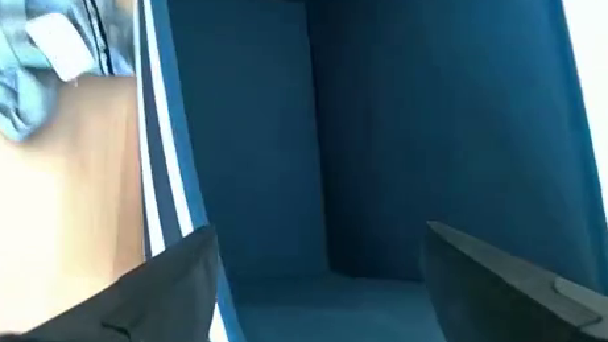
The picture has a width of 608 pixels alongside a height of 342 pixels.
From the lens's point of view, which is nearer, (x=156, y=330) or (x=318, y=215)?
(x=156, y=330)

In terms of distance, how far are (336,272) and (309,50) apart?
0.249 m

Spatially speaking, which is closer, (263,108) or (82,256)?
(82,256)

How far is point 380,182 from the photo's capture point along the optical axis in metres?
0.417

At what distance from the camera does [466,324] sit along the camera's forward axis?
8.6cm

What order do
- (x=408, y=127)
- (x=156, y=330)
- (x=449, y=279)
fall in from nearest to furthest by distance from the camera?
(x=156, y=330), (x=449, y=279), (x=408, y=127)

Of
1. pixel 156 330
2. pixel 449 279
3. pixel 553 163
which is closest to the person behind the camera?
pixel 156 330

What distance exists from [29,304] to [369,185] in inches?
12.34

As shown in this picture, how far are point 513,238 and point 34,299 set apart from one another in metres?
0.369

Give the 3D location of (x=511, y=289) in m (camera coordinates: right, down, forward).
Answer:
(0.034, 0.020, 0.073)

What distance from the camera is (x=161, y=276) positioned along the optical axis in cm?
7.3

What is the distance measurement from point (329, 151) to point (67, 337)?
0.424 m

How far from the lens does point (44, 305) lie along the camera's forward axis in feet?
1.060

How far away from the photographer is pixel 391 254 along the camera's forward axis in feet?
1.330

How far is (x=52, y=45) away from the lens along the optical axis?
0.312 metres

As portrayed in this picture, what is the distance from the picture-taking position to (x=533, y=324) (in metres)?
0.067

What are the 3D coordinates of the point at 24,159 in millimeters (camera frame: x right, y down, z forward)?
(-230, -10, 335)

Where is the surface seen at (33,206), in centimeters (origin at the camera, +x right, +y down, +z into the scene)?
(-22.1, 2.9, 33.3)

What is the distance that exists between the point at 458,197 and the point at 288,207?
0.560 ft

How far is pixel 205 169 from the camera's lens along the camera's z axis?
1.318 ft

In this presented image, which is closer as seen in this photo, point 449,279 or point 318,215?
point 449,279

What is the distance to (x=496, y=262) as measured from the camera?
0.271 ft

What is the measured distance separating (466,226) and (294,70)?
245 mm
